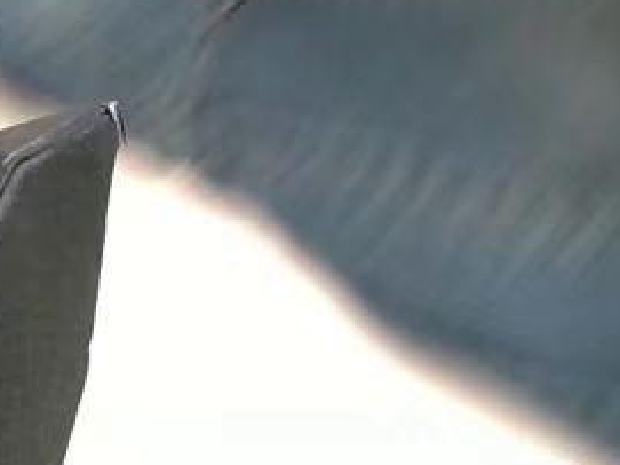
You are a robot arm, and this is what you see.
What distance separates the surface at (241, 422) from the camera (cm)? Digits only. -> 22.9
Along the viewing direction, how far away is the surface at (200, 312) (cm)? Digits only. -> 25.1
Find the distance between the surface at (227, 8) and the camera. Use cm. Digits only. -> 25.9
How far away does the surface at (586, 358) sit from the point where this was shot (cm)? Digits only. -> 16.9
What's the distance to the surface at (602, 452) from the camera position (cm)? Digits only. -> 17.3
